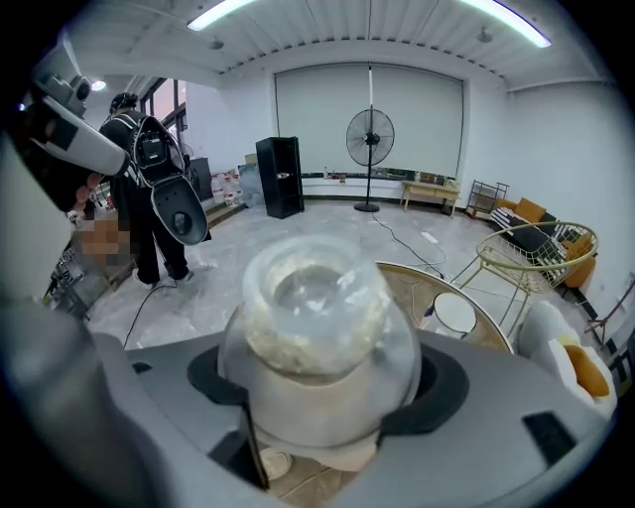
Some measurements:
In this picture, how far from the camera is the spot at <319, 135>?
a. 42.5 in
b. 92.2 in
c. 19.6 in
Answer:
b
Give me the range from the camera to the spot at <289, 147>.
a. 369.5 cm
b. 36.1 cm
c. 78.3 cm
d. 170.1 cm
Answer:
d
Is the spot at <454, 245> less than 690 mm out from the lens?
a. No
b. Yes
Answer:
a
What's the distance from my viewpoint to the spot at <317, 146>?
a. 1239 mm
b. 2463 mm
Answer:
b
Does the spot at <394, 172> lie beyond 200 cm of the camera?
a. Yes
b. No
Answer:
a
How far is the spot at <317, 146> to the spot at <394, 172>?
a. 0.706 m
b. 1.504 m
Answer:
b
